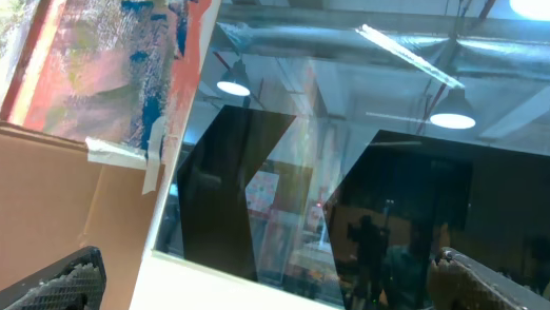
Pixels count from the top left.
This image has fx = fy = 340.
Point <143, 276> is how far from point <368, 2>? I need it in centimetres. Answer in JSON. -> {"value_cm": 88.6}
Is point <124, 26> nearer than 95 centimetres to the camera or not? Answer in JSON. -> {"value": true}
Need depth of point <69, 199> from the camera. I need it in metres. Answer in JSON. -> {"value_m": 0.617}
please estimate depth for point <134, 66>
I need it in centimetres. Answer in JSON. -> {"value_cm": 71.5}
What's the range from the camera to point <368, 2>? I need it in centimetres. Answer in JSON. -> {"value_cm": 83.7}
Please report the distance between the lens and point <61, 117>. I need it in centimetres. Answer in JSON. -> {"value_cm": 57.8}
